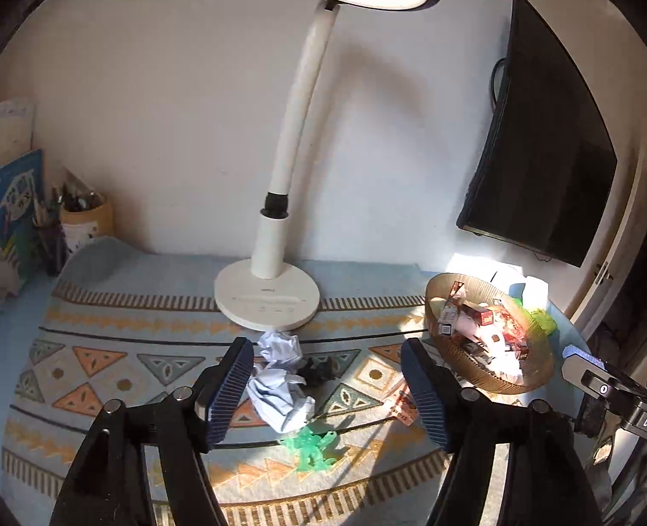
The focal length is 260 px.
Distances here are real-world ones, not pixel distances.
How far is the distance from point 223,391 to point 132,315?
0.982 feet

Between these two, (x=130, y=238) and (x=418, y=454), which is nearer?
(x=418, y=454)

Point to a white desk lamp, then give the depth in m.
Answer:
(268,300), 0.354 m

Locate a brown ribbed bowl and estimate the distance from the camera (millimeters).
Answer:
(537, 372), 279 millimeters

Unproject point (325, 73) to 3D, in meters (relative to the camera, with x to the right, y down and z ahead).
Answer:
(0.003, -0.286, 0.319)

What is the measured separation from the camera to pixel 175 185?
0.351m

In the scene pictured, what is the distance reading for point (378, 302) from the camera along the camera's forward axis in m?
0.435

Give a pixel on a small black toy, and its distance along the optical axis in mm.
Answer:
[319, 368], 276 mm

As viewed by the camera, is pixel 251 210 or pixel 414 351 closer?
pixel 414 351

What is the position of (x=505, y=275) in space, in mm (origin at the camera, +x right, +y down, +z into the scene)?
(515, 30, 614)

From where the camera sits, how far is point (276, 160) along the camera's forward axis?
0.315m

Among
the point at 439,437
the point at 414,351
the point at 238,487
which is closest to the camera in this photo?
the point at 439,437

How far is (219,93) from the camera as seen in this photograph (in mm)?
297

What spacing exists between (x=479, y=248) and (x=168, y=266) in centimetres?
70.9

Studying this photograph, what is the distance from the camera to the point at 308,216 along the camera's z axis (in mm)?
446

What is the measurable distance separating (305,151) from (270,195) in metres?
0.102

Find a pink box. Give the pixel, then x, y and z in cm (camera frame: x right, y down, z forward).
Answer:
(402, 404), at (9.1, 16.1, 25.8)

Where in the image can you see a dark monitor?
(541,159)

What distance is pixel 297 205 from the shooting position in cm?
43.0

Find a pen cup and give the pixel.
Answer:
(87, 221)

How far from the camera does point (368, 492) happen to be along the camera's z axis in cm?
16.9

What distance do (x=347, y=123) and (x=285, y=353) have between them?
344 millimetres

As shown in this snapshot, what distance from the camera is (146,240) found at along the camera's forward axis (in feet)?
1.238
